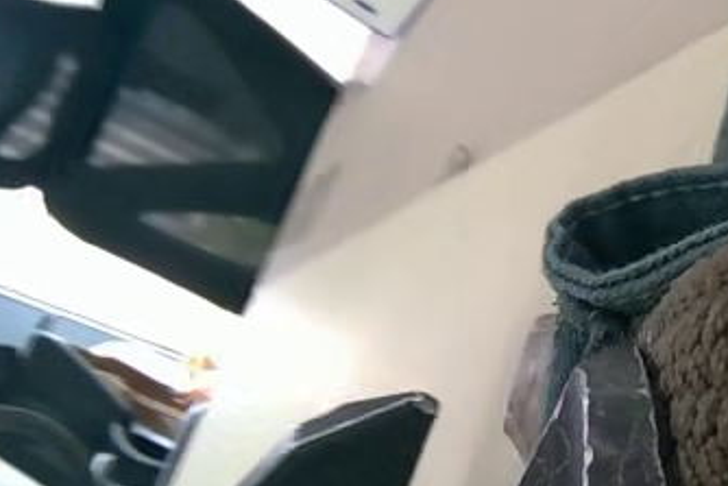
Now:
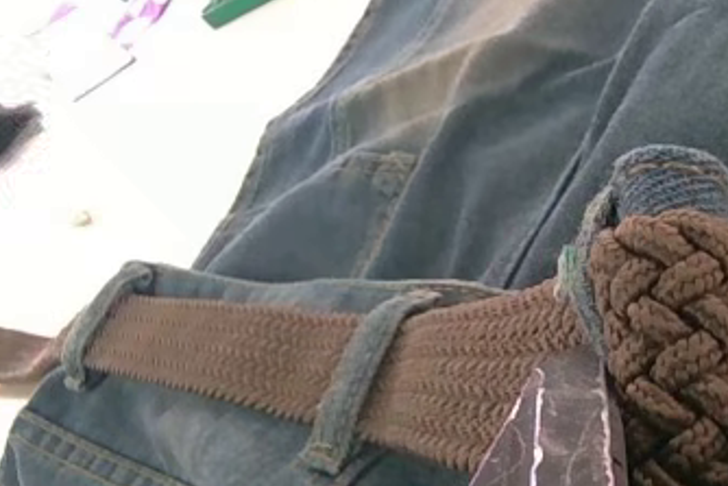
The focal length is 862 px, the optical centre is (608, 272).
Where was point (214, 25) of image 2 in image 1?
out of view
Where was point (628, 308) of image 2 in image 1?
moved
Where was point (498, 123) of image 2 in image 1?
out of view
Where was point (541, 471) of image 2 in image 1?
on the gripper
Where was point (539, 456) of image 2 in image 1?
on the gripper
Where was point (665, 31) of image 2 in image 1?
out of view
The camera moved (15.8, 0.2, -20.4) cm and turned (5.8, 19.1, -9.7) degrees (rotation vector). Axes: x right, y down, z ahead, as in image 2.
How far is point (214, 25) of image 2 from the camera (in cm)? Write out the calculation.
Match in image 1: out of view, so can't triangulate
Depth ≈ 64.3 cm
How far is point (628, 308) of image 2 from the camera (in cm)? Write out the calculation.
Match in image 1: it moved, so can't triangulate
Depth ≈ 8.5 cm
